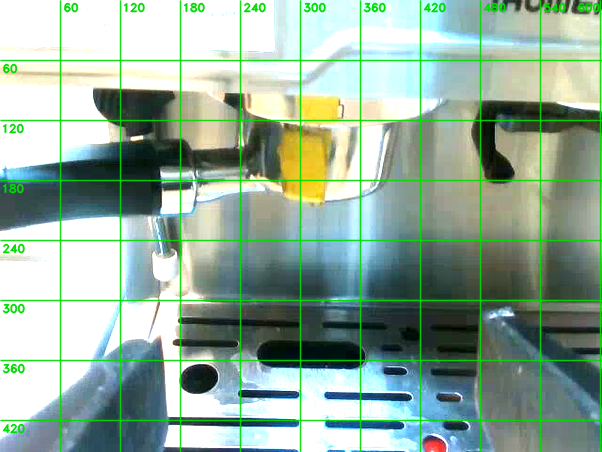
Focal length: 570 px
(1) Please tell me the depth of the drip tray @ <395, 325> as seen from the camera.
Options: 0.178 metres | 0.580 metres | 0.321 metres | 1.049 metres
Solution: 0.321 metres
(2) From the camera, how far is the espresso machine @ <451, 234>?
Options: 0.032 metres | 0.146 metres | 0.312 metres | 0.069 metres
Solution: 0.312 metres
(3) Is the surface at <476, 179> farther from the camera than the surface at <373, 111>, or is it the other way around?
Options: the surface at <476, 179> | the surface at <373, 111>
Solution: the surface at <476, 179>
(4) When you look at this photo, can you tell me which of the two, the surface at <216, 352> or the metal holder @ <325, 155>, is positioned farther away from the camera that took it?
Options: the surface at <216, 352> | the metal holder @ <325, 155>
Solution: the surface at <216, 352>
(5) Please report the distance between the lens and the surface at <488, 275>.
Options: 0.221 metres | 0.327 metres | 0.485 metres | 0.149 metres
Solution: 0.327 metres
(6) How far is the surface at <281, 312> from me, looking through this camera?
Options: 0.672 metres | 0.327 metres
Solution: 0.327 metres
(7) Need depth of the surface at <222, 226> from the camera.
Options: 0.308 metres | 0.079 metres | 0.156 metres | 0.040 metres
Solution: 0.308 metres
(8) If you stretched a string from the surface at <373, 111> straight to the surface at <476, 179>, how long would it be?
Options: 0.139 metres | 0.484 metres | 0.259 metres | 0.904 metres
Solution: 0.139 metres
